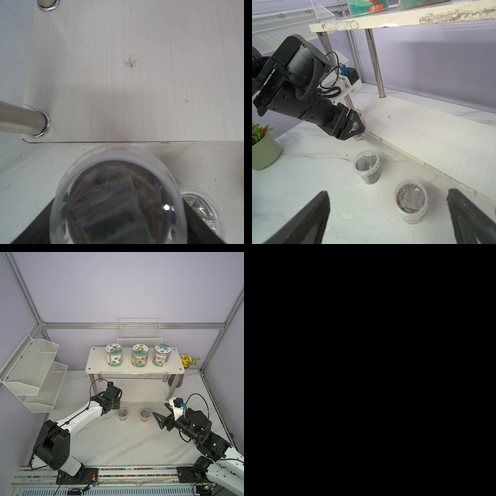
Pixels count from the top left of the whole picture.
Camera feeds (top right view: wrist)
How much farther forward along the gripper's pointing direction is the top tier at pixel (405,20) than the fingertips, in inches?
5.6 in along the approach axis.
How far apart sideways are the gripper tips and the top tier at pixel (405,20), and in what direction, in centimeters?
Just about 2.2 cm to the right.
